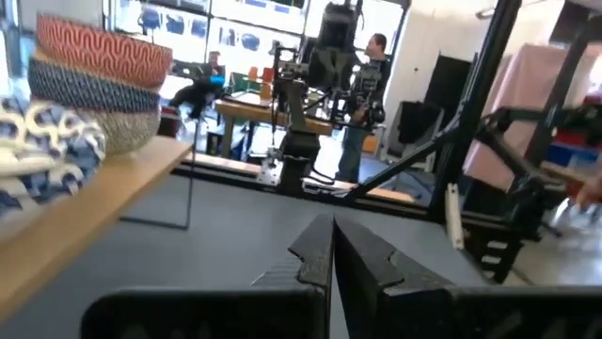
With the gripper opened to 62 millimeters, will the striped bowl at pixel (118, 56) fit between the fingers? (Y/N) Y
what is distance between the striped bowl at pixel (118, 56) and the light blue bowl at pixel (51, 155)
I need it in millimetres. Number only. 150
Give me the range from the camera to the light blue bowl at pixel (51, 155). I need it in millimetres. Number only. 159
